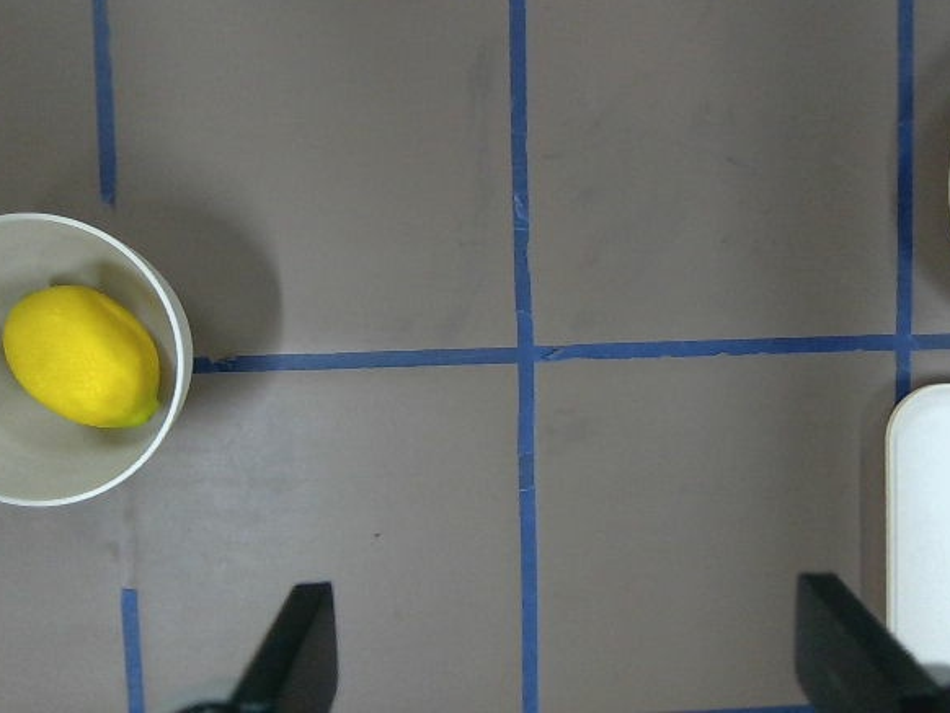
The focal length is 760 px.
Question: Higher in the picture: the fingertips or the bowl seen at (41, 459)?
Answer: The bowl seen at (41, 459)

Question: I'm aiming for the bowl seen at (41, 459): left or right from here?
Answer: Left

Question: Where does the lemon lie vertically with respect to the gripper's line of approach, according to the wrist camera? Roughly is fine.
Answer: Up by 13 millimeters

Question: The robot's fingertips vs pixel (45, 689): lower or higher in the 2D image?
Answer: Higher

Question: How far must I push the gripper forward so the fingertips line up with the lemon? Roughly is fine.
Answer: Around 242 millimeters

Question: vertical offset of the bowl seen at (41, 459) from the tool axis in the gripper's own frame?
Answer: Down by 49 millimeters

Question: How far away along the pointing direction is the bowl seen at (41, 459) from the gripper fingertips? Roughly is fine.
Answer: Around 262 millimeters

